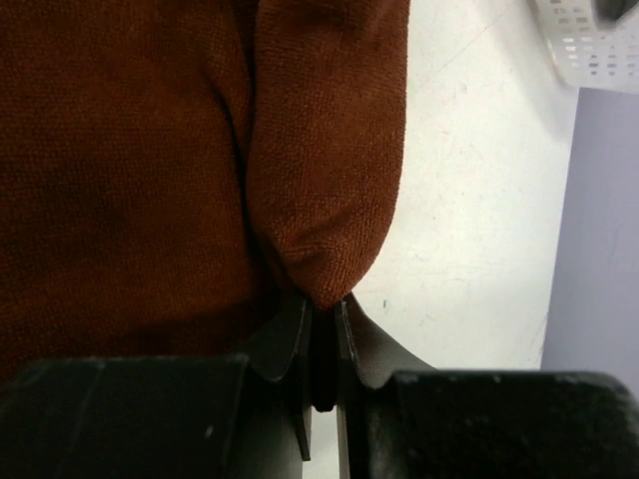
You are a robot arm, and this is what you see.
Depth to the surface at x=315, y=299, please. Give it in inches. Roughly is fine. 5 in.
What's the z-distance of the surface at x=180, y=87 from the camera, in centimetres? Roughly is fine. 12 cm or so.
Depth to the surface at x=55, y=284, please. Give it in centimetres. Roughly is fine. Estimated at 10 cm.
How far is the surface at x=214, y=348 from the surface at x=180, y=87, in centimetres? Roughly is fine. That's roughly 9 cm.
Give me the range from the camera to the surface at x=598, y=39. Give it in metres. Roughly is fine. Depth: 0.29 m.
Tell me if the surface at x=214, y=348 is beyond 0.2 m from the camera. nope
